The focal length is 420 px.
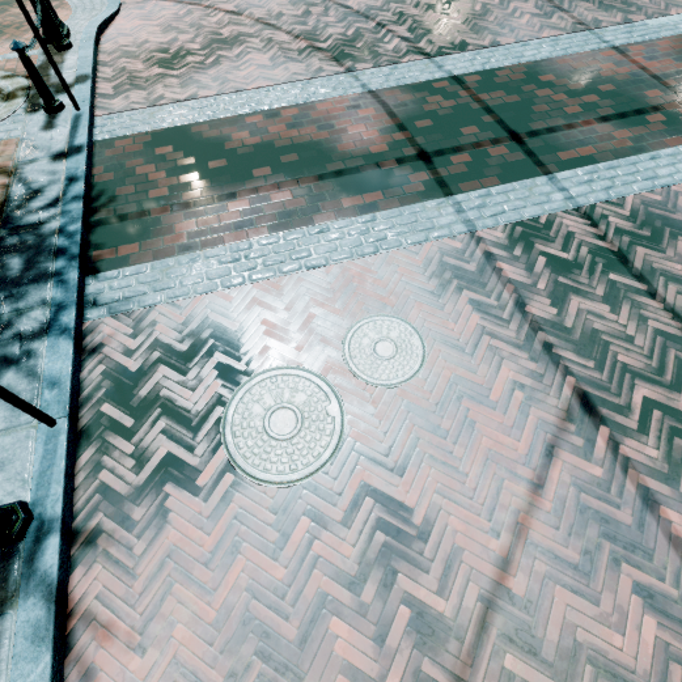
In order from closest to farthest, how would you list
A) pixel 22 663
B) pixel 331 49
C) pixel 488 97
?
1. pixel 22 663
2. pixel 488 97
3. pixel 331 49

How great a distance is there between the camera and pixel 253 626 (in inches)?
112

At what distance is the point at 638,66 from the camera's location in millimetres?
6409

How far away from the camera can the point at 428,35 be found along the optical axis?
275 inches

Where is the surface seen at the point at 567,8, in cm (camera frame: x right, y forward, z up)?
(409, 746, 603)

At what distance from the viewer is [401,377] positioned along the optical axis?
3735 millimetres

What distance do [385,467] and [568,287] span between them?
263cm

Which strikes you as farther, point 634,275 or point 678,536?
point 634,275

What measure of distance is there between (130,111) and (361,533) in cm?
643

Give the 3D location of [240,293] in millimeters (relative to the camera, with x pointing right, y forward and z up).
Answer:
(-1037, 4229, 488)

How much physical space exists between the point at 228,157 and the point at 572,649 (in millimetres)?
5858

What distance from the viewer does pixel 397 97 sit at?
6.04 meters

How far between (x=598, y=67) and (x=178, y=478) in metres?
8.08

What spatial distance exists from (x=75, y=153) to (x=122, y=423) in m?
3.87

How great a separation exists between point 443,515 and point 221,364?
223 centimetres

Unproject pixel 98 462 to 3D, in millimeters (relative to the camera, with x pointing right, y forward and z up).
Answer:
(-1964, 3370, -978)

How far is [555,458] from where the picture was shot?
3.39 metres

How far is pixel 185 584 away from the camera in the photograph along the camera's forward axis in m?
2.95

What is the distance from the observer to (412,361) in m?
3.82

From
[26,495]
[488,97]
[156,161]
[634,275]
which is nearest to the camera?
[26,495]

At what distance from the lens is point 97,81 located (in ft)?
20.9

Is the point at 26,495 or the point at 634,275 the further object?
the point at 634,275

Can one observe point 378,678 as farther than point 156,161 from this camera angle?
No
